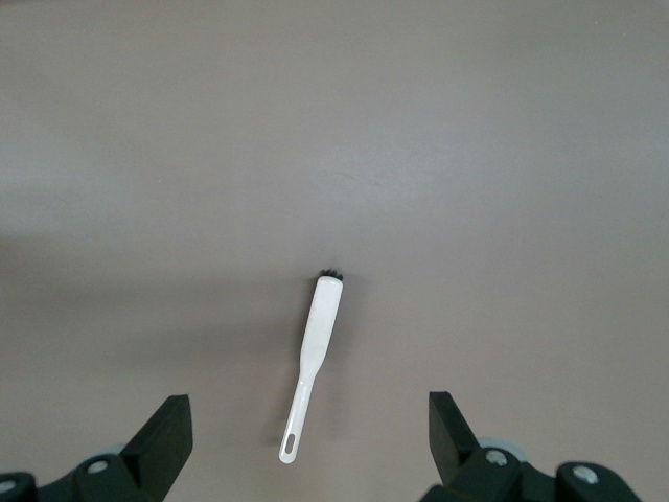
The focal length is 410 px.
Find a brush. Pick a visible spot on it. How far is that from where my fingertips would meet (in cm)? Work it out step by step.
Where the fingertips would meet: pixel (310, 400), depth ~ 16.4 cm
Brush: pixel (315, 350), depth ~ 61.0 cm
Ahead = object depth - fingertip depth = 61.0 - 16.4 = 44.6 cm
Right of the fingertips ~ -2.2 cm
Down from the fingertips ~ 8.8 cm
Total distance = sqrt(ahead**2 + right**2 + down**2) = sqrt(44.6**2 + (-2.2)**2 + 8.8**2) = 45.5 cm
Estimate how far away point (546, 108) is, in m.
0.619
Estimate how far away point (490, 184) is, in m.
0.630
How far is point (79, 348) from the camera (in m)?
0.648
